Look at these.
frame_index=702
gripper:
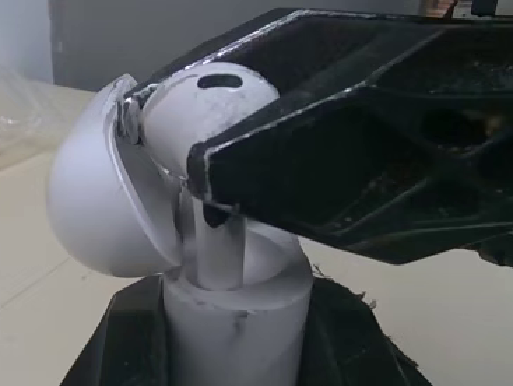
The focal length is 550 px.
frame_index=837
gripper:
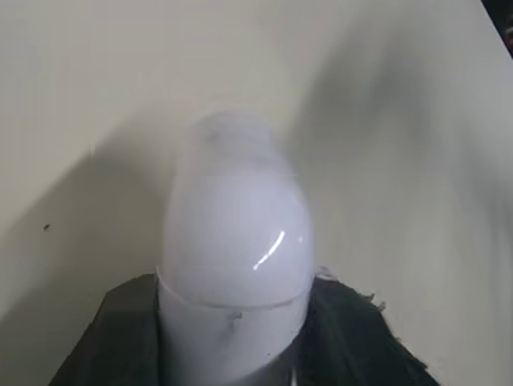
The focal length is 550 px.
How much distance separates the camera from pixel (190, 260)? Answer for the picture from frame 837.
2.7 in
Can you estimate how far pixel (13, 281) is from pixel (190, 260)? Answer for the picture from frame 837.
1.5 in
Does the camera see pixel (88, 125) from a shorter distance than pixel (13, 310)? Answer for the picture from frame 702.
yes
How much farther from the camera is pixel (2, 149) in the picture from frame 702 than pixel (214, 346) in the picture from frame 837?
16.2 in
